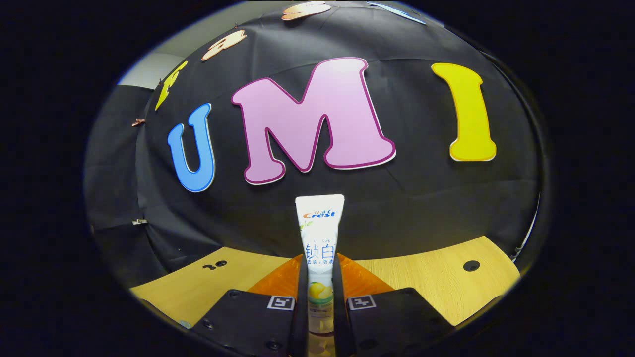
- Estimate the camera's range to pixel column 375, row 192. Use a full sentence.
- In camera coordinates, pixel column 375, row 192 has a depth of 32.9 cm.
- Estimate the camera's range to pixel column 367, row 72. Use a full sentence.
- In camera coordinates, pixel column 367, row 72 has a depth of 24.9 cm.
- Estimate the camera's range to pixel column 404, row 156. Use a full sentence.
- In camera coordinates, pixel column 404, row 156 has a depth of 29.0 cm.
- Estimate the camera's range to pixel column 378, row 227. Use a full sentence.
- In camera coordinates, pixel column 378, row 227 has a depth of 35.9 cm.
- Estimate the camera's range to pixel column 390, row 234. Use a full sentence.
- In camera coordinates, pixel column 390, row 234 has a depth of 35.7 cm.
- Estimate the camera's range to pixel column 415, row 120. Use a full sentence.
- In camera coordinates, pixel column 415, row 120 has a depth of 26.0 cm.
